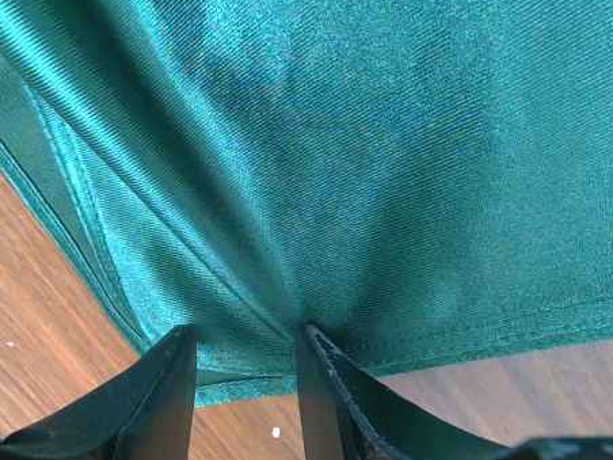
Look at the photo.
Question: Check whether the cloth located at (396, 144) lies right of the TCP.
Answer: yes

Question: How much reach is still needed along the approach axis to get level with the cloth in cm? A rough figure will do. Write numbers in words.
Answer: one centimetre

